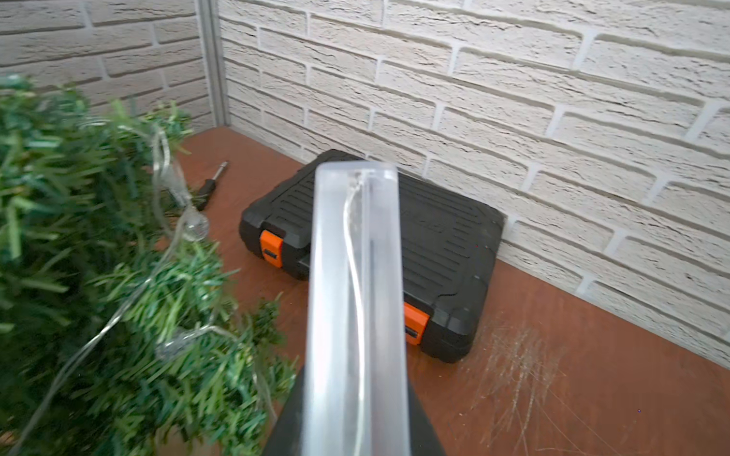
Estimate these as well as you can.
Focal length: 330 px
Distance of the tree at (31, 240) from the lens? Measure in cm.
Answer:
12.2 centimeters.
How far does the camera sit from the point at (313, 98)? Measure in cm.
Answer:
69.4 centimeters.
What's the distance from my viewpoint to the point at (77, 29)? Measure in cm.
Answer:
56.5 centimeters.
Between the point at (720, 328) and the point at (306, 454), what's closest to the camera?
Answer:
The point at (306, 454).
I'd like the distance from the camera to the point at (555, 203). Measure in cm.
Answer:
52.3 centimeters.
